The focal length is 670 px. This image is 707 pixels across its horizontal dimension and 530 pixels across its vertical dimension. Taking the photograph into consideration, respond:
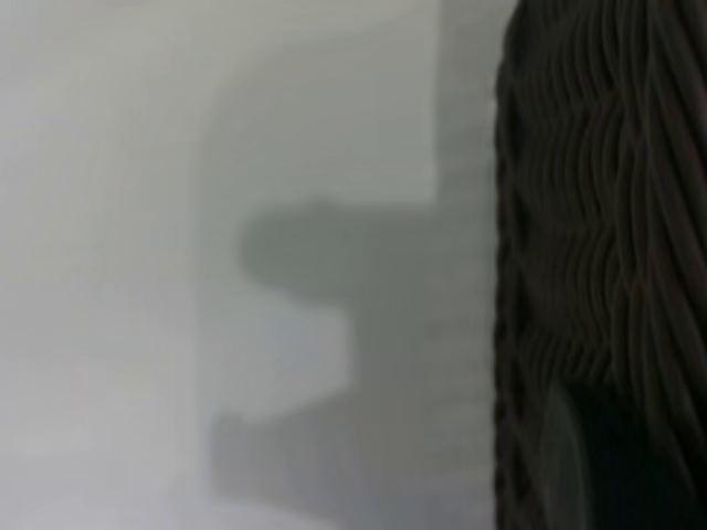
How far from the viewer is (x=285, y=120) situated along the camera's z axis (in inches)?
9.34

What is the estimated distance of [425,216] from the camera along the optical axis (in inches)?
9.25

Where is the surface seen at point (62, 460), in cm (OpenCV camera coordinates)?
(-10.4, 6.6, 23.9)

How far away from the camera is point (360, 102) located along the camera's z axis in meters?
0.237

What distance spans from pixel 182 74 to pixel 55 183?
5.9 centimetres

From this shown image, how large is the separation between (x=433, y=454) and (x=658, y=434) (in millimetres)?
139

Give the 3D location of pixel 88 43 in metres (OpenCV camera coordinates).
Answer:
(-0.096, -0.081, 0.241)

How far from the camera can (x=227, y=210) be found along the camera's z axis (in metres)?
0.238

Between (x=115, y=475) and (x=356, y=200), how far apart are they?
0.128 m

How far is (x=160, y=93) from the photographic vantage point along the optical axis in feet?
0.784

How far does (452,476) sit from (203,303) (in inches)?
4.20

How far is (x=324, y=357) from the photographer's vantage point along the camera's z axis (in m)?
0.240

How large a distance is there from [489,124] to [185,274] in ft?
0.395

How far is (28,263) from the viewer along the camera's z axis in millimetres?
239

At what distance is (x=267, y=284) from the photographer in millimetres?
240

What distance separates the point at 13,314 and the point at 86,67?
0.090m

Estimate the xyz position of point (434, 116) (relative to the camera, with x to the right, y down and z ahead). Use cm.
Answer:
(2.6, -5.5, 23.6)

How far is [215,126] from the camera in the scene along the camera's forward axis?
23.8cm
